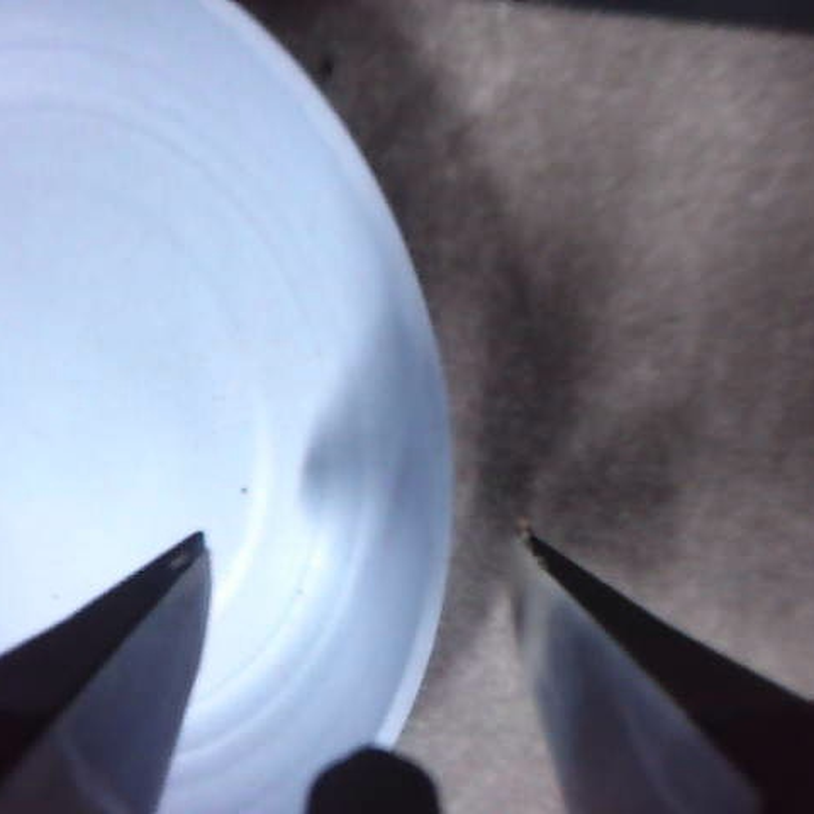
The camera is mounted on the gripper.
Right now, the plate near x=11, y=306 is 108mm from the gripper tips.
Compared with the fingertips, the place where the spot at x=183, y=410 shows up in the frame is higher.
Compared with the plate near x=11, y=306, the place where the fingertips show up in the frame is lower.
